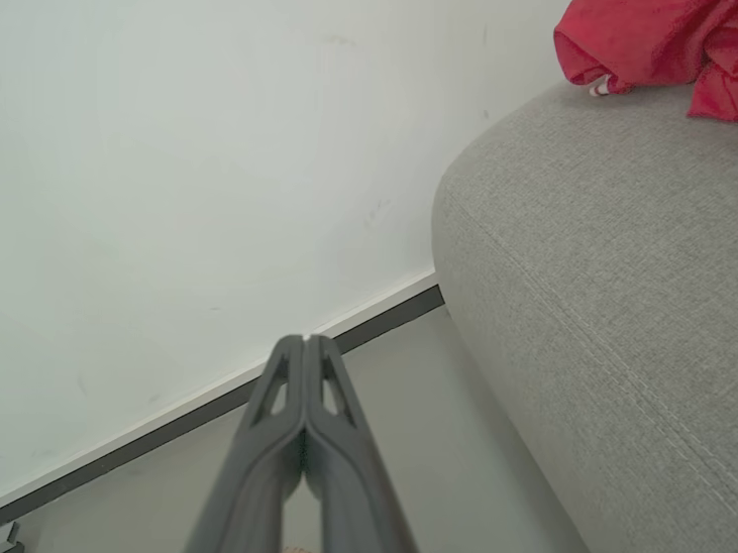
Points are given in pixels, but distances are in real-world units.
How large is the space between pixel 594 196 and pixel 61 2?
23.13 inches

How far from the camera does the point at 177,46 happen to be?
582 millimetres

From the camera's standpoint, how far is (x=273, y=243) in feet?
2.391

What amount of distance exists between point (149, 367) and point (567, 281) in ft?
2.324

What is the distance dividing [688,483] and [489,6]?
1.951ft

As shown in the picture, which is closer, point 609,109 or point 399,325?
point 609,109

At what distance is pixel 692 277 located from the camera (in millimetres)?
243

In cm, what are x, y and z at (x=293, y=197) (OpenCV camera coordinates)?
(-10.9, -11.2, 70.1)

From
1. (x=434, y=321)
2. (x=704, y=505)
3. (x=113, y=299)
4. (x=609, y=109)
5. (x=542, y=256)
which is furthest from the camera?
(x=434, y=321)

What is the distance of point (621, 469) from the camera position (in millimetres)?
236

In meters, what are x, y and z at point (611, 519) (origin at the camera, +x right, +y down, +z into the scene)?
(0.121, 0.121, 0.250)

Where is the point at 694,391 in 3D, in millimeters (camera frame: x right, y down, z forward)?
(134, 48, 215)

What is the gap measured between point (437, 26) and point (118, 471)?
2.982 ft

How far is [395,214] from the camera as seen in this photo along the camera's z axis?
747mm

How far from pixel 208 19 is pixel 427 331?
53.2 cm

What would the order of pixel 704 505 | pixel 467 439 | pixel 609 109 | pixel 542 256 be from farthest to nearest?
pixel 467 439
pixel 609 109
pixel 542 256
pixel 704 505

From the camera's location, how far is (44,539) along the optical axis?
81.1 cm

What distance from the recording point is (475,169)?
17.00 inches

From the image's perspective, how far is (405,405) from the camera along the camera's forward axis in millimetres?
715

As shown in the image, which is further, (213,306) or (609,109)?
(213,306)

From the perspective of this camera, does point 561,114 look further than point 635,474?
Yes

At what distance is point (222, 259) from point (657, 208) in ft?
1.903

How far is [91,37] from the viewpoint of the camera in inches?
21.95
